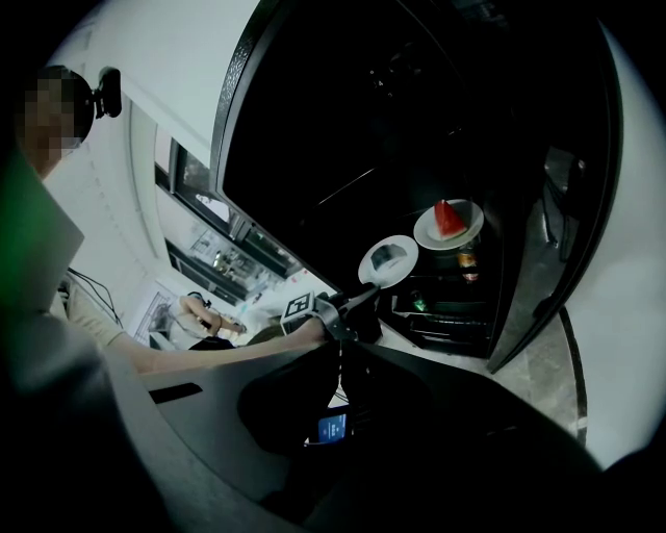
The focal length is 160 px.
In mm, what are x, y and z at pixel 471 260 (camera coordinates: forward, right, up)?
(327, 330, 15)

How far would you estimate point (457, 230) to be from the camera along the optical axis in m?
0.249

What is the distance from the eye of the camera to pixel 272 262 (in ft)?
5.122

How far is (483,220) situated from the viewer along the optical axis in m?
0.227

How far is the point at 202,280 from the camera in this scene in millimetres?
2304

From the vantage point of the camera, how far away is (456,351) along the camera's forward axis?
0.574m

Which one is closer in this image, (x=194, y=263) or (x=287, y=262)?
(x=287, y=262)

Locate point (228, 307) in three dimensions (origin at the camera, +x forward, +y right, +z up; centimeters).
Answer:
(280.4, -232.7, -85.4)

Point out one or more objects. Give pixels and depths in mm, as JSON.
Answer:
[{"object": "red watermelon slice", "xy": [449, 221], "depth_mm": 249}, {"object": "white plate", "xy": [387, 259], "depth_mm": 341}]

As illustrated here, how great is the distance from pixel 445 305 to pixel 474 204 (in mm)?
463

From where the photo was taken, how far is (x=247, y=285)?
2430mm

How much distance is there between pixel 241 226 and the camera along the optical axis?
118.7 centimetres

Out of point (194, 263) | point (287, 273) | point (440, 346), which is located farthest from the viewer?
point (194, 263)

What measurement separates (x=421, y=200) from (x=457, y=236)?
0.159 m

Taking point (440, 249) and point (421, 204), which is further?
point (421, 204)

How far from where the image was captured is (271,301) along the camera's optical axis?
1.671 m

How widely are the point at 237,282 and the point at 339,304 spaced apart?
2701 mm
